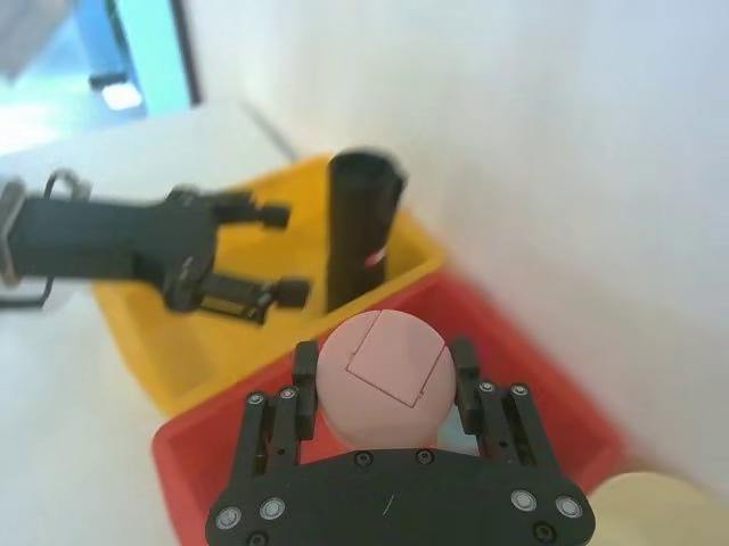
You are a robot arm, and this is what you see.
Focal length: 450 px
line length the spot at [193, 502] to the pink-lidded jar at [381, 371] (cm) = 15
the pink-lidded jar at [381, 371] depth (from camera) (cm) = 16
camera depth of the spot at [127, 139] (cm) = 56
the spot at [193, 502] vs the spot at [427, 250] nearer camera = spot at [193, 502]
